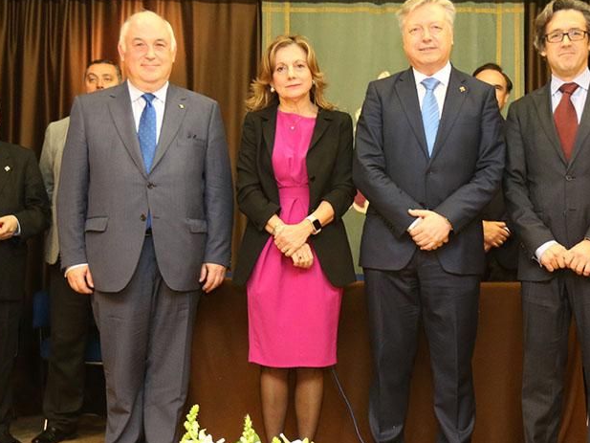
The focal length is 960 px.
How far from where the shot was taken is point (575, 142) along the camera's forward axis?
11.2 ft

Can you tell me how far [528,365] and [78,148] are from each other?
1.87 m

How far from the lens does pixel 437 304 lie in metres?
3.54

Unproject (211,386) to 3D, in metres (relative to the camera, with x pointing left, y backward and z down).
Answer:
(0.34, -3.99, 0.68)

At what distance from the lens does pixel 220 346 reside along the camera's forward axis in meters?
3.98

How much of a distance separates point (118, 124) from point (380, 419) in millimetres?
1493

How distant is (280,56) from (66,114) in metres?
2.96

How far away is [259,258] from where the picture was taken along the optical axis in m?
3.77

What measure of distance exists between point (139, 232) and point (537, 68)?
353 cm

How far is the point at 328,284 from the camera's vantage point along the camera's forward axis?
3.75 meters

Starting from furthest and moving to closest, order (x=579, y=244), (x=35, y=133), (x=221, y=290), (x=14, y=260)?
(x=35, y=133), (x=14, y=260), (x=221, y=290), (x=579, y=244)

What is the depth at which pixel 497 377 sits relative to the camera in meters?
3.90

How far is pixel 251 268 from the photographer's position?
12.4 feet

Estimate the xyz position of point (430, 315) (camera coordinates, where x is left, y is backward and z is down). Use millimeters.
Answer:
(-508, -3569, 351)

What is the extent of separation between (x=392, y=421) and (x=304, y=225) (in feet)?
2.69

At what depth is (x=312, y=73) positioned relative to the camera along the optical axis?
152 inches

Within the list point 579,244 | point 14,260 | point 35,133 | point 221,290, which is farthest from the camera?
point 35,133

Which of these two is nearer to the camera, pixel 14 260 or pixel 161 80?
pixel 161 80

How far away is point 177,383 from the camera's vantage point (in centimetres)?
368

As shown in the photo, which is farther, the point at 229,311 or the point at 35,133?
the point at 35,133

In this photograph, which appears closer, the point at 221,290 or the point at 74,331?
the point at 221,290

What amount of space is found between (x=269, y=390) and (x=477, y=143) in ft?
4.13

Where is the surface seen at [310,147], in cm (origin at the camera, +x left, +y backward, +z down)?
(-6, -379, -29)
